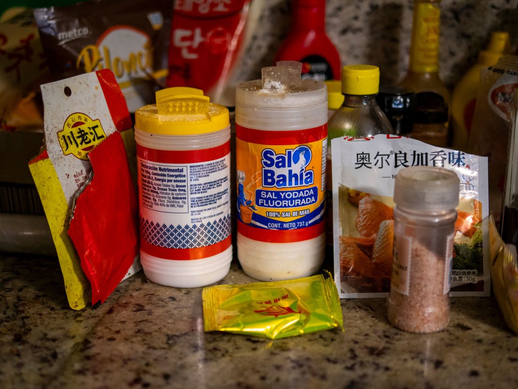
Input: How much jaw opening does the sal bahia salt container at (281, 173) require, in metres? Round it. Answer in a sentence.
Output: From the image, the width of the sal bahia salt container at (281, 173) is estimated at 0.07 m.
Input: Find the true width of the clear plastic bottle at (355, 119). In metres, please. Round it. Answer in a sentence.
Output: Side to side, the width of the clear plastic bottle at (355, 119) is about 0.05 m.
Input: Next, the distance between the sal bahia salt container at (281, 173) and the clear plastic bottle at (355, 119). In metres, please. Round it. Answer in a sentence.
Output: The distance separating the sal bahia salt container at (281, 173) and the clear plastic bottle at (355, 119) is roughly 0.09 m.
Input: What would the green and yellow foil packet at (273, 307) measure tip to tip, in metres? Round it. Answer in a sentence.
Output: The longest side of the green and yellow foil packet at (273, 307) is approximately 0.11 m.
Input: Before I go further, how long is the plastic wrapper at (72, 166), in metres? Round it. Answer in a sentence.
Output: The object referred to as the plastic wrapper at (72, 166) is roughly 0.19 m long.
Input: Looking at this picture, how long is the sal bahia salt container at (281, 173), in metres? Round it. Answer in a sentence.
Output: Physically, the sal bahia salt container at (281, 173) is about 0.18 m in length.
